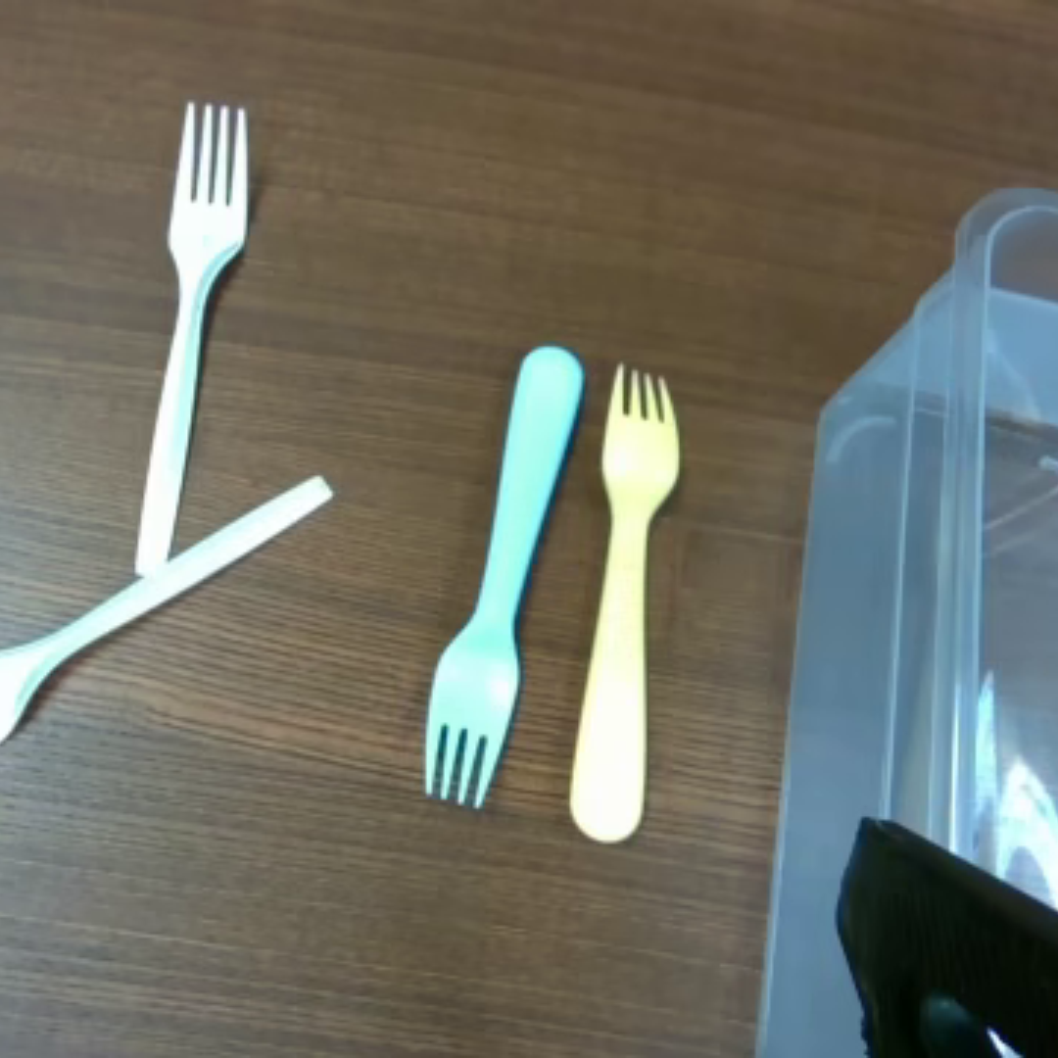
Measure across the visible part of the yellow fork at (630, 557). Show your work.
True size ≈ 15.8 cm
Edges: (604, 842), (648, 376)
Size in the image = sqrt((648 - 604)^2 + (842 - 376)^2) = 468 px
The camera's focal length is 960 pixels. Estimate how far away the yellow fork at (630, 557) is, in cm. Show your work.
Distance = focal length * true size / size in the image = 960 * 15.8 / 468 = 32.4 cm
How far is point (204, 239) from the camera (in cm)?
33.8
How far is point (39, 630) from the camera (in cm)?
29.3
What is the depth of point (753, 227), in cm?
36.4
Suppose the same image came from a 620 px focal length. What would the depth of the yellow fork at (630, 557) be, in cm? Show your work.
Distance = focal length * true size / size in the image = 620 * 15.8 / 468 = 20.9 cm
